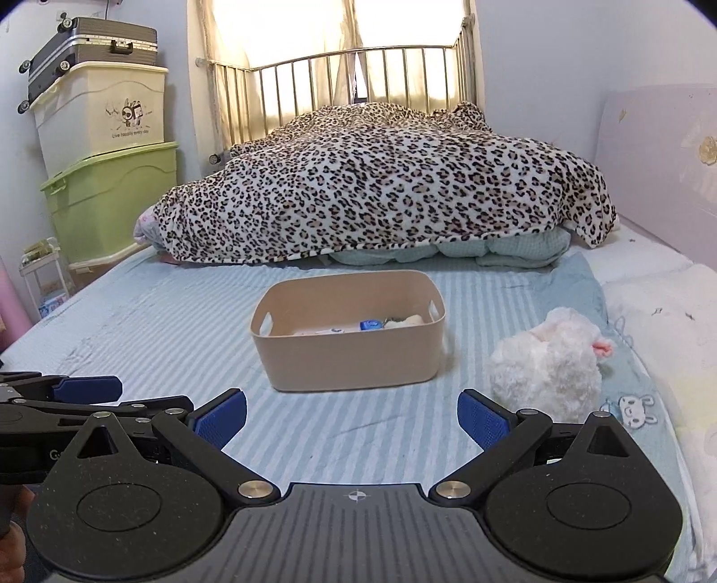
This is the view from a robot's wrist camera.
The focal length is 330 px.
1. Along the viewing direction, how far away is the white plush toy?
~375 mm
2. How far does the camera sit from pixel (348,26)?
~1566 mm
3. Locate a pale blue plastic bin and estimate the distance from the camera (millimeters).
I can't find the pale blue plastic bin in this picture.
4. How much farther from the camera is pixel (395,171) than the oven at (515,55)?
I can't answer that: there isn't an oven in the photo.
5. Locate a beige plastic bin and estimate the distance from the camera (millimeters).
(350,354), 477 mm
